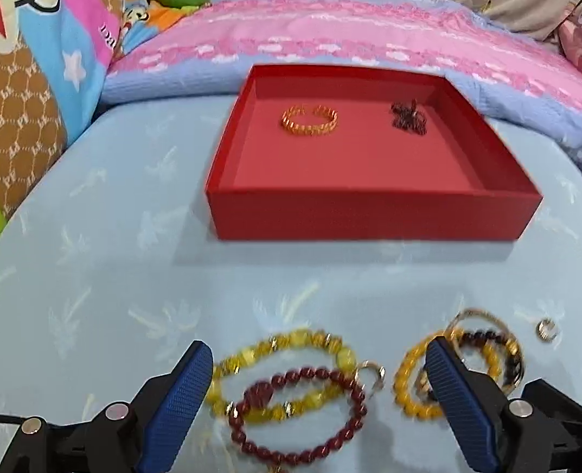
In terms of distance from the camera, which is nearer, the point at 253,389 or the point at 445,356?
the point at 445,356

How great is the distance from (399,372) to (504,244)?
0.15 meters

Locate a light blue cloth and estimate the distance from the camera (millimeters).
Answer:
[370, 290], 211 millimeters

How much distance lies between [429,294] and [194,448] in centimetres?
17.4

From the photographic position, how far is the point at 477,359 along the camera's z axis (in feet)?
0.57

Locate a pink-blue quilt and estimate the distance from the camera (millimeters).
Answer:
[370,35], 530 millimeters

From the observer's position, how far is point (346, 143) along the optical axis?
326mm

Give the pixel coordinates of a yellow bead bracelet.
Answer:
(283,352)

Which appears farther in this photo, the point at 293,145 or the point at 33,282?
the point at 293,145

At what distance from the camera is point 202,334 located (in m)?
0.19

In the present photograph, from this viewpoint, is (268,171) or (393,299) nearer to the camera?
(393,299)

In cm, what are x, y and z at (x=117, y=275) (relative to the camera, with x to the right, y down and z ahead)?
(-12.8, 2.7, 22.2)

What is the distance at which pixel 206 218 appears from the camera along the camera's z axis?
10.17 inches

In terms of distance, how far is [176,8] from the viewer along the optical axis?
673 mm

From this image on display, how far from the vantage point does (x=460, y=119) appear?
32.3cm

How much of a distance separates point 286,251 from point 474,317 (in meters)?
0.14

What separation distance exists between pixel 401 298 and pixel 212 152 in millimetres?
227

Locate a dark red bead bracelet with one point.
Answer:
(300, 416)

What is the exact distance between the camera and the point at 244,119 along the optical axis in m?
0.32

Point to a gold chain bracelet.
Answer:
[310, 119]

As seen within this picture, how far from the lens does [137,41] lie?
0.51 m

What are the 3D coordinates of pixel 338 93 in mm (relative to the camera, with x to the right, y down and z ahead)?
(56, -179, 387)

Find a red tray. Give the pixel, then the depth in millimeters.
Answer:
(370,216), 220 millimeters
